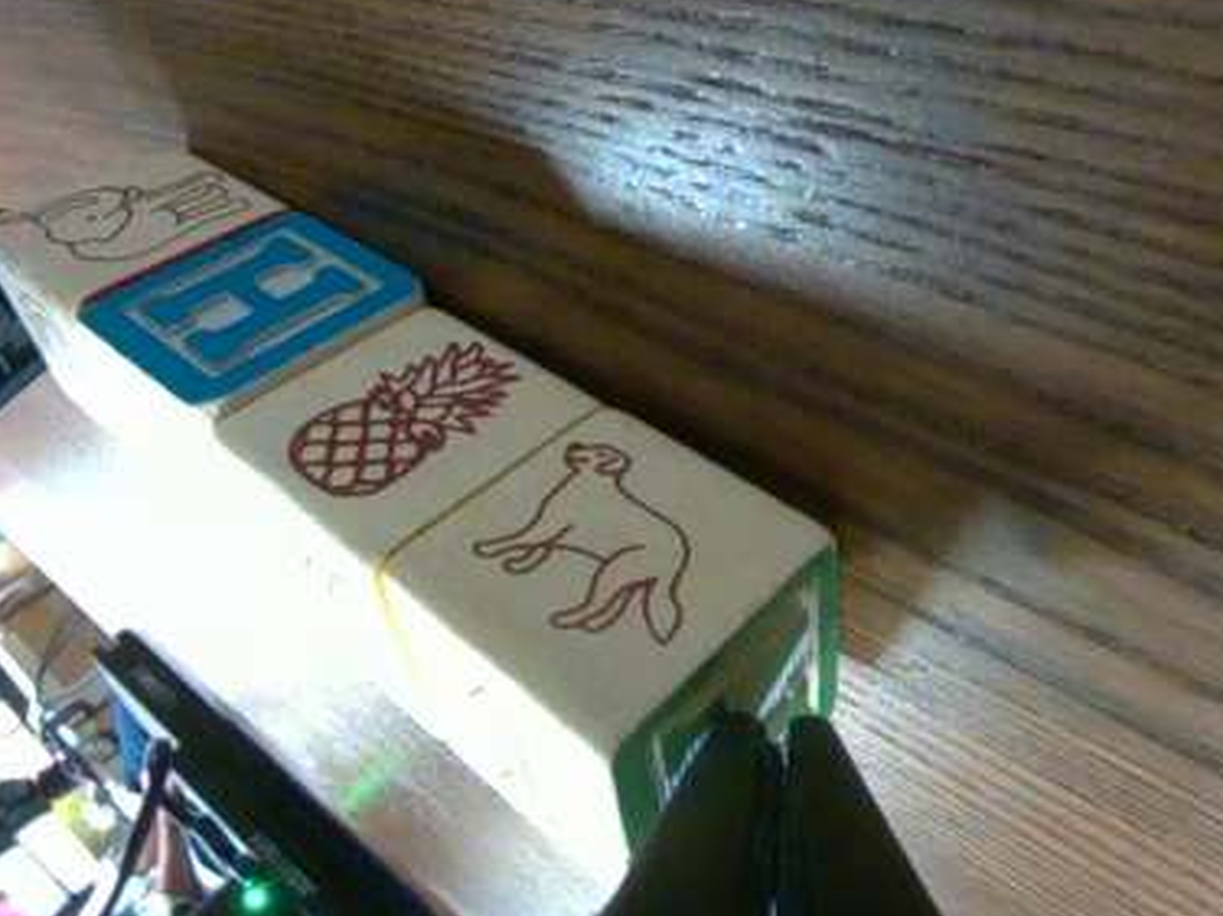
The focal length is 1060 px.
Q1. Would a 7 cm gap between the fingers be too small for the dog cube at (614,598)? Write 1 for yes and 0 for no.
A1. 0

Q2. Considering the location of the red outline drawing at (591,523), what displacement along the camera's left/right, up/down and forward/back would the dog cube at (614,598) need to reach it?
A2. 0.3 cm left, 0.5 cm up, 0.7 cm forward.

